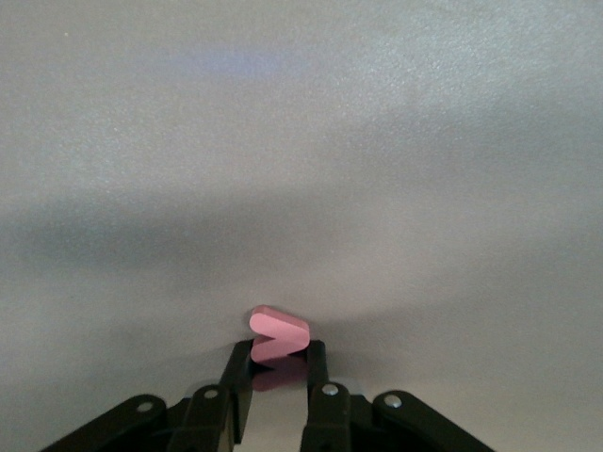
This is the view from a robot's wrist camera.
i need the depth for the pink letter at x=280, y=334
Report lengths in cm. Close to 14.6 centimetres.
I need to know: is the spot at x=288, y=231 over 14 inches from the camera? Nope.
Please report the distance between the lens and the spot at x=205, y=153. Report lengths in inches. The camera is 5.5 inches from the spot at x=205, y=153.
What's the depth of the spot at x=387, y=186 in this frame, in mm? Looks like 143 millimetres.
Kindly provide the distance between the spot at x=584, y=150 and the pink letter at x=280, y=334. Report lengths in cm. About 13.9 centimetres, straight-line.
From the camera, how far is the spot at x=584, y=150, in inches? Roughly 5.5 inches from the viewpoint.
